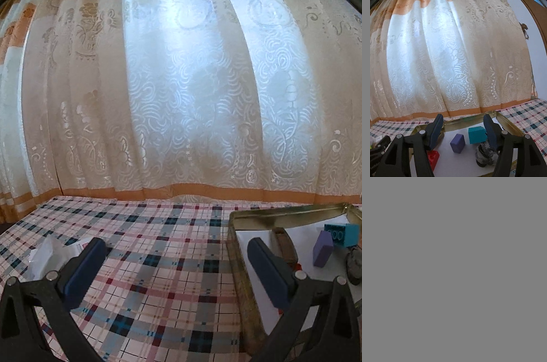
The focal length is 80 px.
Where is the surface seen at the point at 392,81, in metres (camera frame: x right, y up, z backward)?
(-0.343, 0.043, -0.334)

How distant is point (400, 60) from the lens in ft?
1.156

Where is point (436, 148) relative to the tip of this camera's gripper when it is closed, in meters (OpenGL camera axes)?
(-0.074, -0.125, -0.060)

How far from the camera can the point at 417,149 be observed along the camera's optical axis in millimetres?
48

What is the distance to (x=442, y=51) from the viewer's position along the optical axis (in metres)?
0.312

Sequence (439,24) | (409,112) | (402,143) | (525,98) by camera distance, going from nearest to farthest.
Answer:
1. (402,143)
2. (439,24)
3. (525,98)
4. (409,112)

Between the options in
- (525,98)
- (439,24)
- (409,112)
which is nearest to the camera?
(439,24)

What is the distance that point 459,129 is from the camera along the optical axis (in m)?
0.264

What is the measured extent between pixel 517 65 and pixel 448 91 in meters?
0.334

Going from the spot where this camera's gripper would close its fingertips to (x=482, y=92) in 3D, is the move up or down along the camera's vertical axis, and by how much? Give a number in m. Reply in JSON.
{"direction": "up", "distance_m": 0.026}

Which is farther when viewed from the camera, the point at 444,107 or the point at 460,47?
the point at 444,107

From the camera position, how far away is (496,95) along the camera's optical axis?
0.344 meters

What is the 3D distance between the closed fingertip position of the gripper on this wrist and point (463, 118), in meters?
0.152

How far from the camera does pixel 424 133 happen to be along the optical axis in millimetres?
70

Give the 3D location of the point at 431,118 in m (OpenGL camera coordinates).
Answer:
(-0.136, -0.148, -0.384)

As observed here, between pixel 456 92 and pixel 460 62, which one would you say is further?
pixel 456 92

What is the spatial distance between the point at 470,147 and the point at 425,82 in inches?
11.59

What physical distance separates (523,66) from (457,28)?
1.125ft

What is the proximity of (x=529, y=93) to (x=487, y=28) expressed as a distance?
388mm

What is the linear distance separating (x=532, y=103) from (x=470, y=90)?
34.5 centimetres

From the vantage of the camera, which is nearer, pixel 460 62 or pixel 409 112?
pixel 460 62

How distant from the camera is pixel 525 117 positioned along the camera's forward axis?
236 mm

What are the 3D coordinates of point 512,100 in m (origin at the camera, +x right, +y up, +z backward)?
(0.261, -0.054, -0.342)

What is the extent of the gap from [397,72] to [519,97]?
0.639 m

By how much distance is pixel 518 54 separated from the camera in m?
0.287

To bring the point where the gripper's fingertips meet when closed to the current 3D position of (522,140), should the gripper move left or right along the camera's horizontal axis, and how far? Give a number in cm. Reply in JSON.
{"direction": "right", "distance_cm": 5.3}

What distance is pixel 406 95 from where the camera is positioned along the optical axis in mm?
382
